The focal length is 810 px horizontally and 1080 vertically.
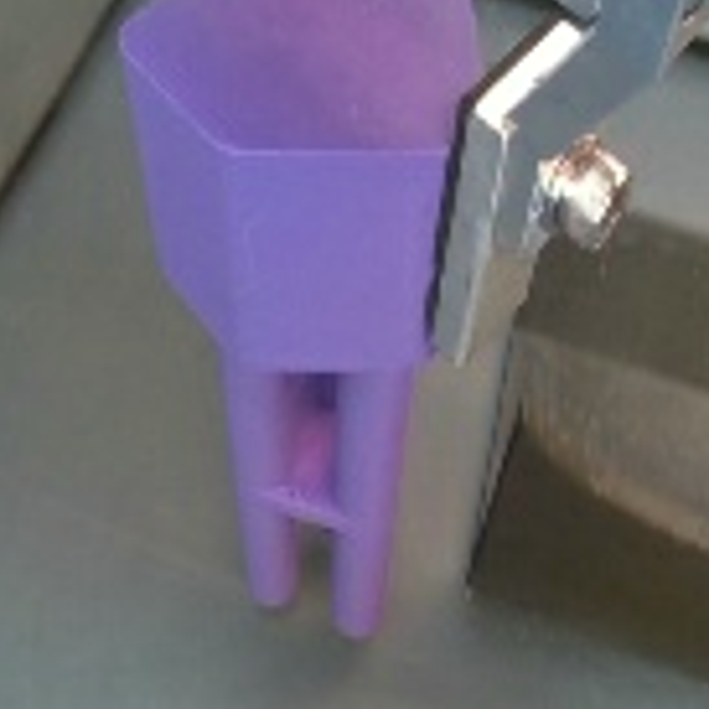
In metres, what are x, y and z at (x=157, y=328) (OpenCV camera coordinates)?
(-0.074, -0.007, 0.300)

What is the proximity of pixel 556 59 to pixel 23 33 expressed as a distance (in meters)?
0.278

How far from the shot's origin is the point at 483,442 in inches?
11.30

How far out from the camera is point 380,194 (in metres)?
0.144

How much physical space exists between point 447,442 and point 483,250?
0.487ft

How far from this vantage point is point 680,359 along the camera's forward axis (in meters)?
0.292

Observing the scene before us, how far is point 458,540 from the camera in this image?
0.886ft

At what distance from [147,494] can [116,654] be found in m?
0.042

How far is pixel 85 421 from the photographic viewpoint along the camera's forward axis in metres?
0.281

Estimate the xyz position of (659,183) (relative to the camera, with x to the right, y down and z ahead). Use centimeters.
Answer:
(12.7, -5.4, 34.7)

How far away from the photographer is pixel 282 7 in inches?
5.99

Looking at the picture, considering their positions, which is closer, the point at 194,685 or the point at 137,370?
the point at 194,685

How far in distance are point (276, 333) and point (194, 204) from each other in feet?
0.085

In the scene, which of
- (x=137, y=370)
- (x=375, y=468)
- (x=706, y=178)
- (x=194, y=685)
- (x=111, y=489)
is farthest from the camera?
(x=706, y=178)

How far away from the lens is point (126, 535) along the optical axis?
264 mm

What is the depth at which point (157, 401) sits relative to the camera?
0.287 m

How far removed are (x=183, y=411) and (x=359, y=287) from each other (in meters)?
0.144

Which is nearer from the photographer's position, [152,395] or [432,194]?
[432,194]

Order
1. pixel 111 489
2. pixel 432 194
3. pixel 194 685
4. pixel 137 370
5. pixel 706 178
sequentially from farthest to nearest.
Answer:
pixel 706 178, pixel 137 370, pixel 111 489, pixel 194 685, pixel 432 194

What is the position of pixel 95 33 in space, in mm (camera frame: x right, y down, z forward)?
(-120, -112, 369)

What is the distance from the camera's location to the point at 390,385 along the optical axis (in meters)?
0.185

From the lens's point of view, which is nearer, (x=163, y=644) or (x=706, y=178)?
(x=163, y=644)

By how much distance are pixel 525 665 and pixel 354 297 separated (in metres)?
0.135
